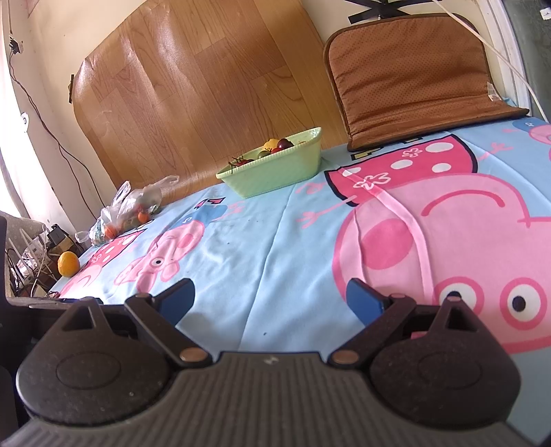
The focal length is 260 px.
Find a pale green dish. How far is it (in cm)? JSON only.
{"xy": [297, 163], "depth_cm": 35.2}
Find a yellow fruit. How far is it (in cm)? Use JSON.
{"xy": [68, 263], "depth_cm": 47.6}
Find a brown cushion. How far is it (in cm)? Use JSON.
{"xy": [406, 76], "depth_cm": 40.2}
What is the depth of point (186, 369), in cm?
5.1
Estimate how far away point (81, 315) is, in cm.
6.7
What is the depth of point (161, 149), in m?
0.651
